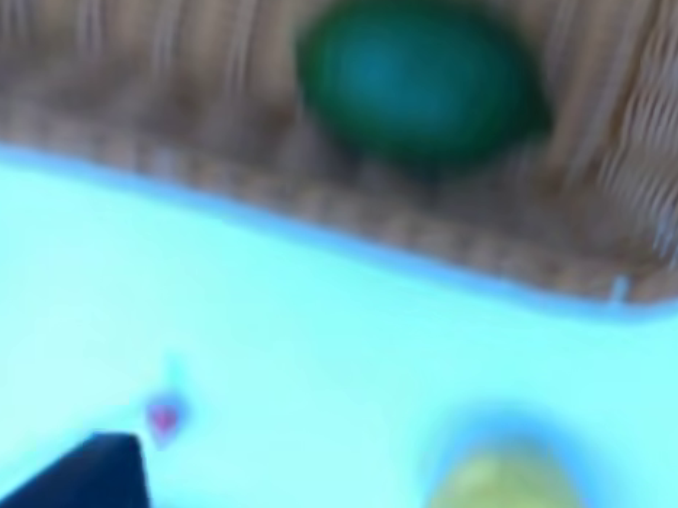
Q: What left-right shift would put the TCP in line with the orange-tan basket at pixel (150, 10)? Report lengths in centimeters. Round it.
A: left by 11
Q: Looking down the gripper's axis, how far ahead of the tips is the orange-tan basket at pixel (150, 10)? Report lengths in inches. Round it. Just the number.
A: 8
